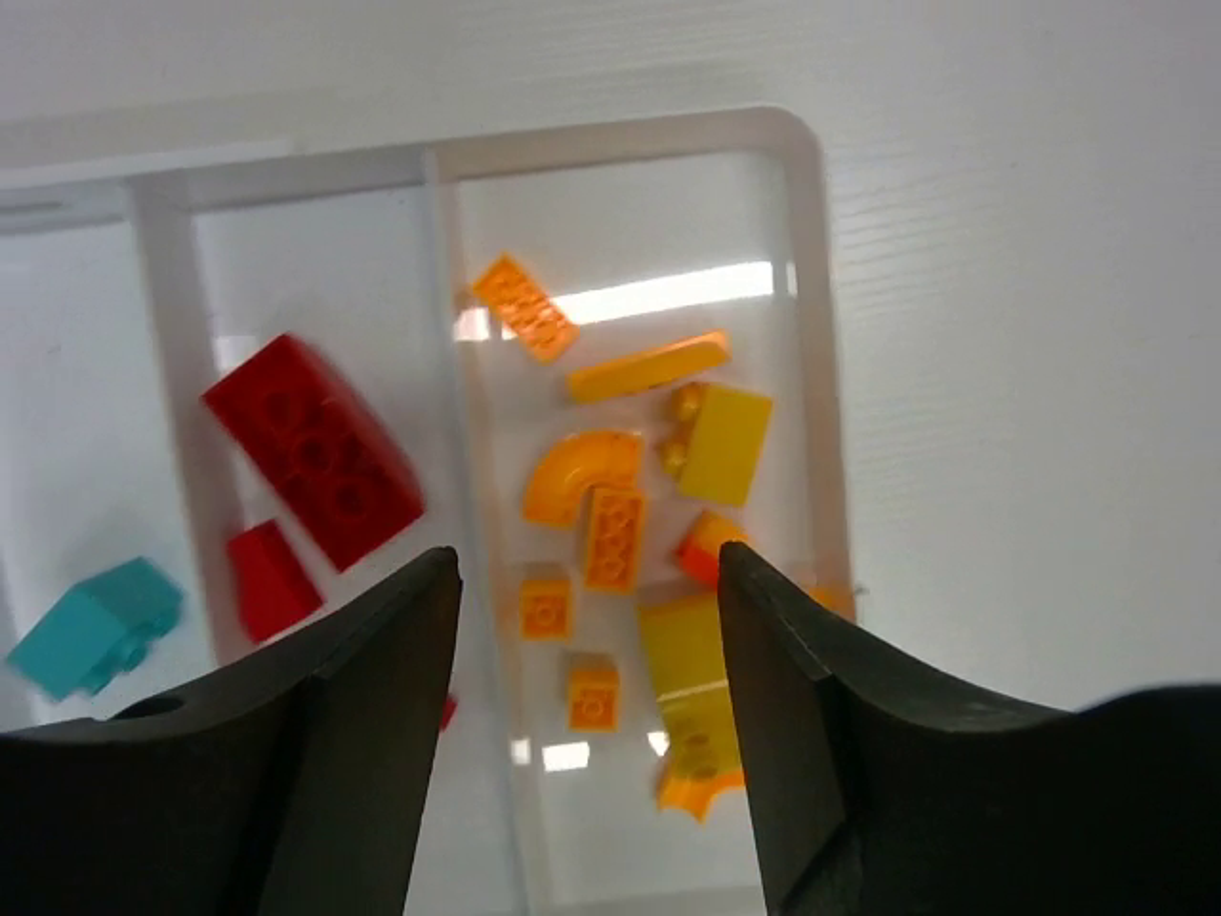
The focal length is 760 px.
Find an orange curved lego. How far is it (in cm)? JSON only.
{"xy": [603, 457], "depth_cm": 23.0}
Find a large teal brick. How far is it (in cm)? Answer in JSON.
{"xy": [100, 628], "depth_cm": 21.0}
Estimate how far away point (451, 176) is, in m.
0.22
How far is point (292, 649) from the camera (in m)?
0.09
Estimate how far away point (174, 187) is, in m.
0.20
